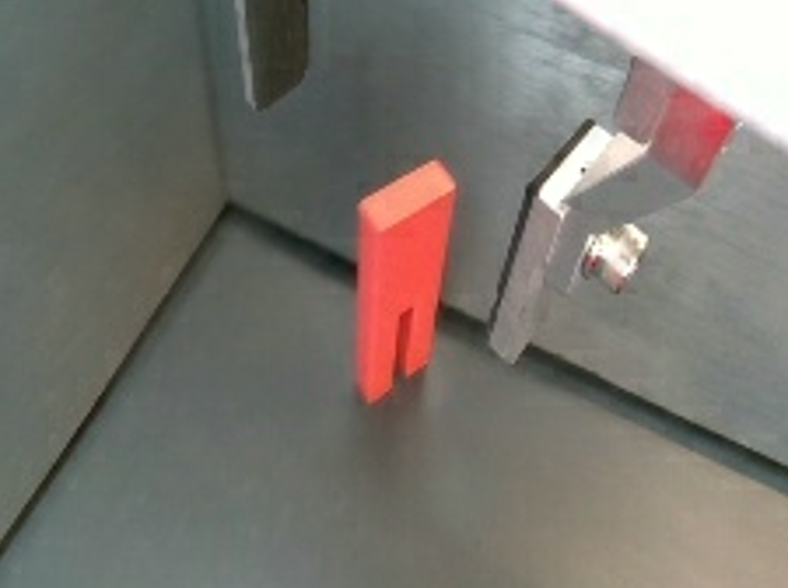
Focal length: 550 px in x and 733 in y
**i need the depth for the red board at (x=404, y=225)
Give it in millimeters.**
Approximately 224 millimeters

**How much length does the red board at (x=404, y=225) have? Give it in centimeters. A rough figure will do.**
Approximately 10 centimeters

